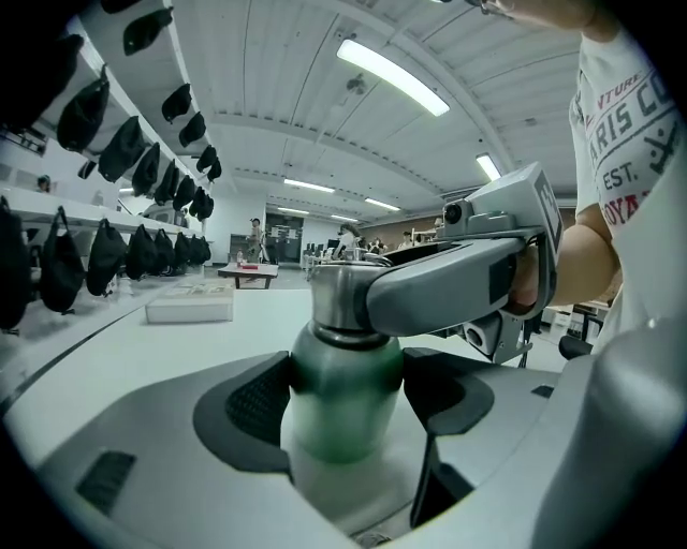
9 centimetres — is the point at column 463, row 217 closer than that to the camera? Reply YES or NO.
NO.
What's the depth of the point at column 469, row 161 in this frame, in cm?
213.6 centimetres.
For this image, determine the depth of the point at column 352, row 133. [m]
2.118 metres.
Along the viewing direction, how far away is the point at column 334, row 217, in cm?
503.6 centimetres.
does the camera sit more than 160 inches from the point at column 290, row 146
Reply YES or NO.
NO.
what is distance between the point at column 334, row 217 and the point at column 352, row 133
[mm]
2987 millimetres.
